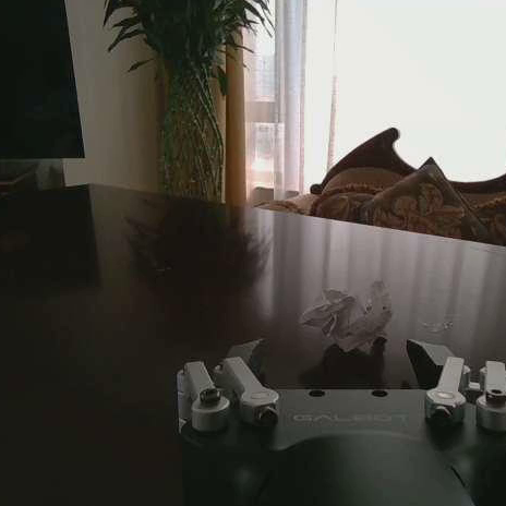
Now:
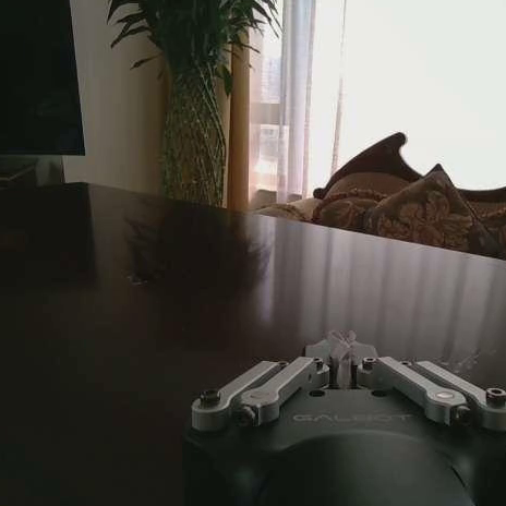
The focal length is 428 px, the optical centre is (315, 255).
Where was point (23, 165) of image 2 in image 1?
[24, 169]
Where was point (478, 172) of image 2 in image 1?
[470, 165]
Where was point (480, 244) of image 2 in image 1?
[472, 234]
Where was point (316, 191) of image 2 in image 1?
[313, 187]
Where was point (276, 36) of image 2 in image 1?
[269, 35]
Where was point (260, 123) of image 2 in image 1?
[255, 122]
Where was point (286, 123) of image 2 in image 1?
[281, 121]
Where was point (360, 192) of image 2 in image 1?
[356, 187]
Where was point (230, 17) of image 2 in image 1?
[224, 19]
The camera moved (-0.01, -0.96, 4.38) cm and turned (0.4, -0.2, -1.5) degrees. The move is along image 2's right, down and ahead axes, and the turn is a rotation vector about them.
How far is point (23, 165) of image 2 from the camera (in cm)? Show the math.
Match in image 1: (24, 169)
Lens distortion: small
With the camera's turn undone = (24, 169) rotated by (-0.4, 0.2, 1.5) degrees = (29, 165)
Parallax in x = 29 - 23 = 6 px, too small to triangulate
Depth by eye ≈ 215.6 cm
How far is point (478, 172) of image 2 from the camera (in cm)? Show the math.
Match in image 1: (470, 165)
Lens distortion: small
With the camera's turn undone = (470, 165) rotated by (-0.4, 0.2, 1.5) degrees = (474, 172)
Parallax in x = 474 - 478 = -4 px, too small to triangulate
Depth by eye ≈ 205.9 cm
